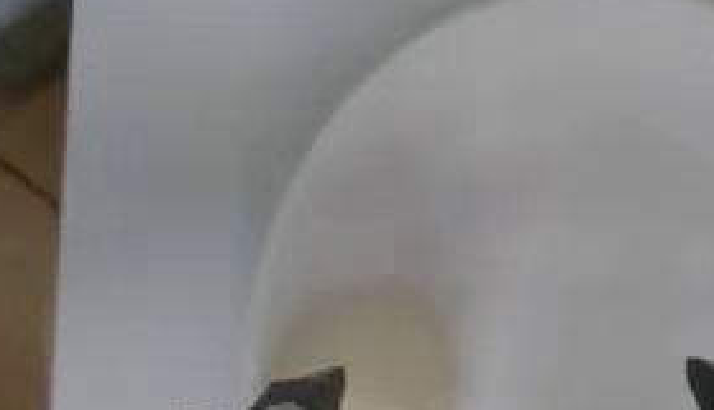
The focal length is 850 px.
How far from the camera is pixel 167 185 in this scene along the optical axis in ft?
1.199

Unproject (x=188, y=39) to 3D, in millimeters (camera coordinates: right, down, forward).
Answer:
(-69, -69, 365)

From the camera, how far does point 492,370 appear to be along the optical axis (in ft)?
1.210

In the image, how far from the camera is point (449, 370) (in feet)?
1.205

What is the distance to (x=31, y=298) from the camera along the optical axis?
43.28 inches

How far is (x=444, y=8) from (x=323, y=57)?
5.7cm

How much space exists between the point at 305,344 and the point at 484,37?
0.480ft

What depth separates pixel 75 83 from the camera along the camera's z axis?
14.30 inches

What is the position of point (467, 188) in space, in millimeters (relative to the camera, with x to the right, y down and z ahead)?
(48, -7, 363)

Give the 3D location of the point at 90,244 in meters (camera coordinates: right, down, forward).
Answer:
(-0.107, 0.016, 0.365)

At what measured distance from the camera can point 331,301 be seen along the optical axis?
14.05 inches

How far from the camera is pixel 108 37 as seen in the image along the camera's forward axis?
36.3cm

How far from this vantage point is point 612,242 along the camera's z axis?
0.370m

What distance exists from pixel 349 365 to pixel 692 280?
160 mm

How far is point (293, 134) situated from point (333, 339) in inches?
3.47

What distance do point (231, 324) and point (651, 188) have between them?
19.4cm

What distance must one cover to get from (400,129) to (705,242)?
0.151 metres

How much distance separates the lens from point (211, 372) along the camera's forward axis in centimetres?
36.8
